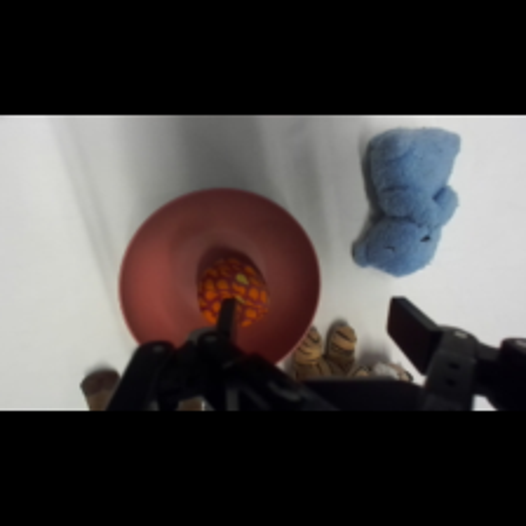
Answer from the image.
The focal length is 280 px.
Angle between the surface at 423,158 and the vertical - 82 degrees
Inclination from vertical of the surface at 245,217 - 39 degrees
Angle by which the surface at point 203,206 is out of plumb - 33 degrees
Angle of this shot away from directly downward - 12 degrees
